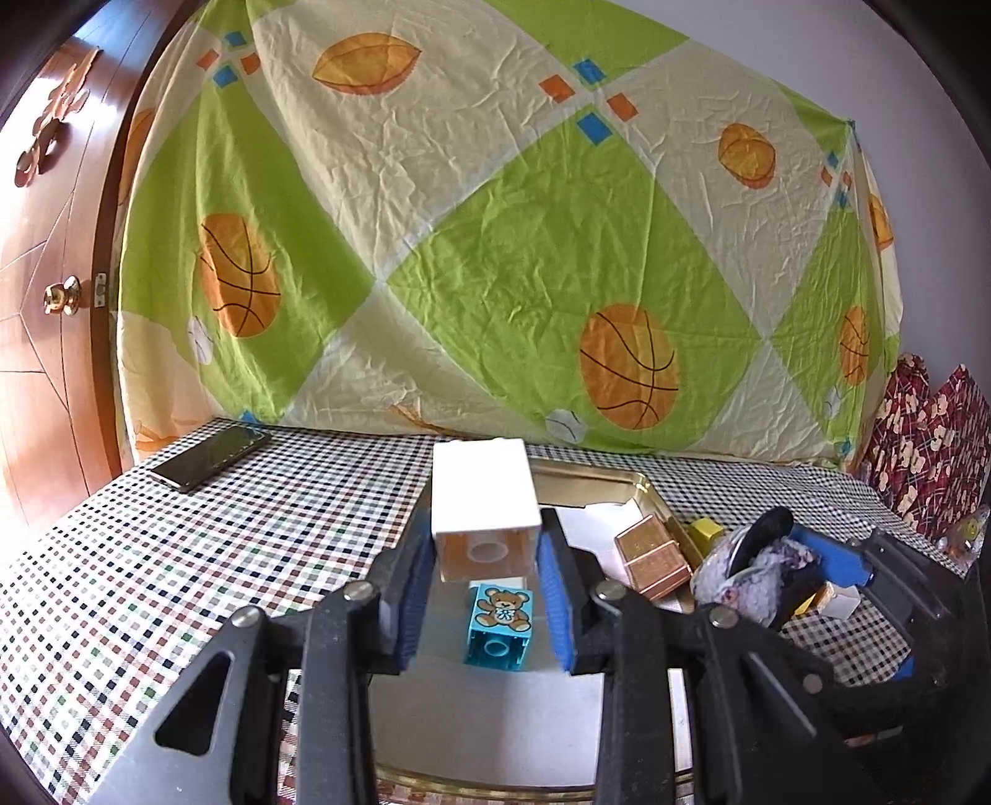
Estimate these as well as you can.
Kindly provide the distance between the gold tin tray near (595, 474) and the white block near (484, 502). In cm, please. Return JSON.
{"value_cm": 26}
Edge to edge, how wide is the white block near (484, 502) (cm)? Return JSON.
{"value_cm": 3}
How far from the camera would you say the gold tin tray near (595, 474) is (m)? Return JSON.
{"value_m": 0.35}
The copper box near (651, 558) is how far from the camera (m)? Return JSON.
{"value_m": 0.24}
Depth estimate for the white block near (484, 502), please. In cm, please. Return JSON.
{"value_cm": 11}
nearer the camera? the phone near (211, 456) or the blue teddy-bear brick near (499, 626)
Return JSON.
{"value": "blue teddy-bear brick"}
